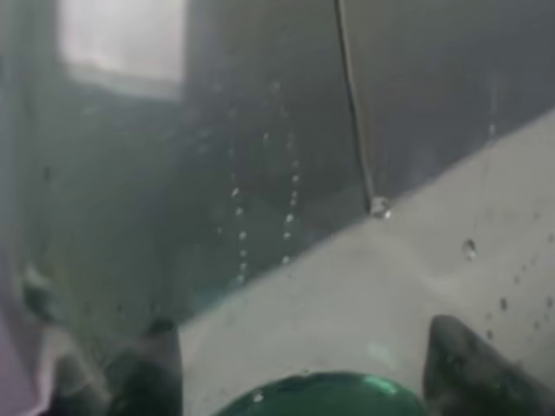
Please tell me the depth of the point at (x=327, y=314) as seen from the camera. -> Roughly 162 millimeters.
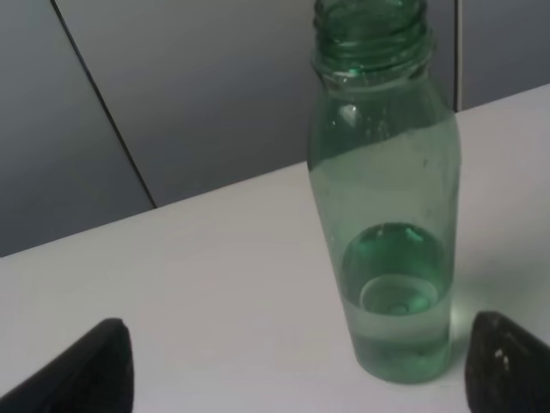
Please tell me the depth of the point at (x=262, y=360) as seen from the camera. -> Roughly 319 millimeters.
